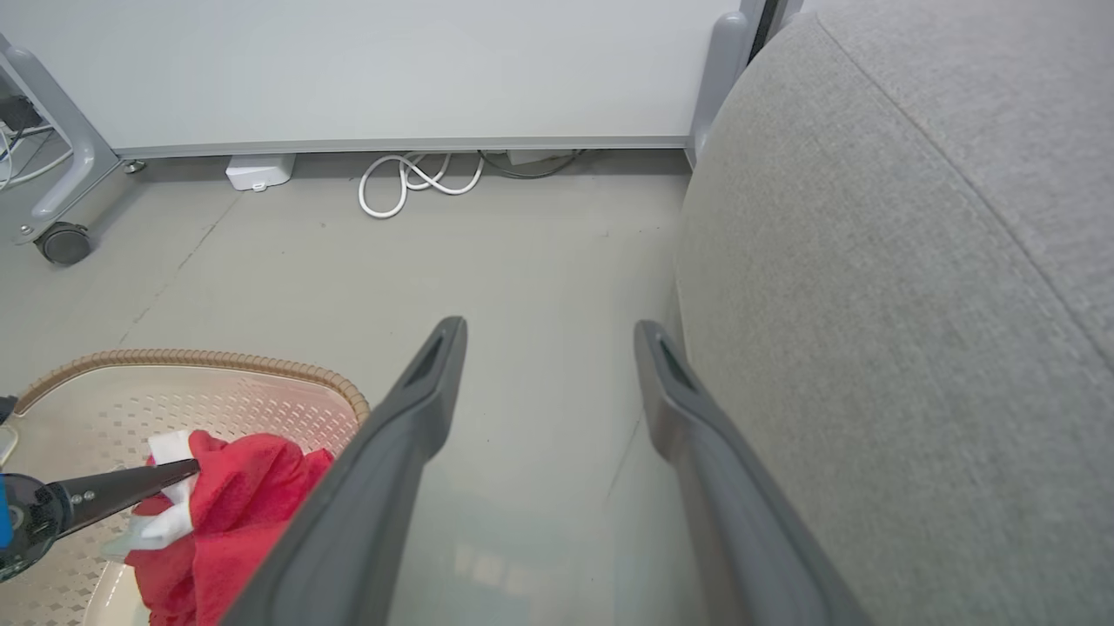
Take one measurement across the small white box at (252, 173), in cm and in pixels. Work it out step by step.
Actual span ≈ 10.1 cm
Edges: (225, 174), (291, 172)
Span in pixels = √((291 - 225)² + (174 - 172)²) = 66 px
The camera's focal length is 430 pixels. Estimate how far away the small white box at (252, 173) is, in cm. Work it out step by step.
Depth = focal length · actual span / span in pixels = 430 · 10.1 / 66 = 65.8 cm
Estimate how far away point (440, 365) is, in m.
0.09
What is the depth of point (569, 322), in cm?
51.8
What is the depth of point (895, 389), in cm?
13.2
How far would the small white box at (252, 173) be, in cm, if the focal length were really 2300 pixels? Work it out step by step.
Depth = focal length · actual span / span in pixels = 2300 · 10.1 / 66 = 352.0 cm
